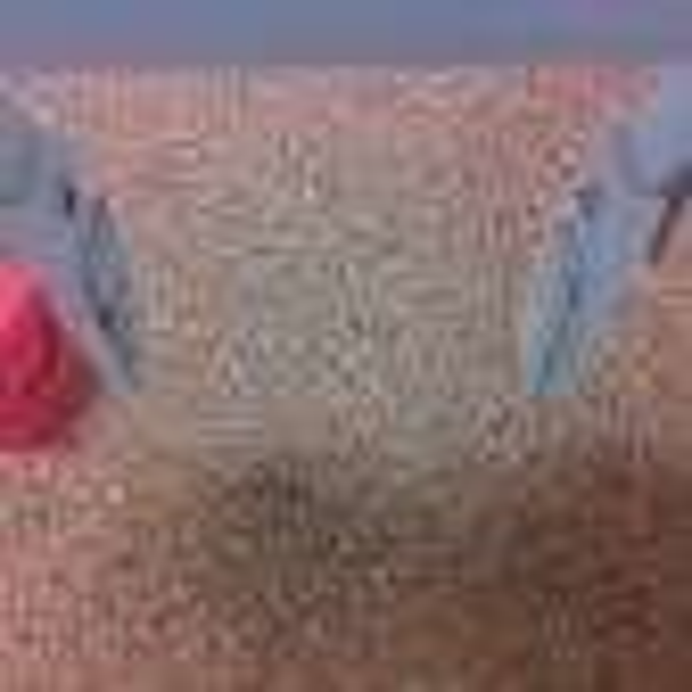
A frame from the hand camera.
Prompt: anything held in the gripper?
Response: No, there's nothing between the fingers.

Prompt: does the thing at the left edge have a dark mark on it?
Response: Yes, there's a dark curved line on its side.

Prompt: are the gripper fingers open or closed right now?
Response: The fingers are open, with a wide gap between them.

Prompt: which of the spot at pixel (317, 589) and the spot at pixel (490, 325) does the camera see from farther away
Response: The spot at pixel (490, 325) is deeper.

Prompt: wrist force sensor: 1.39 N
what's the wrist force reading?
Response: The wrist force sensor reads 1.39 N.

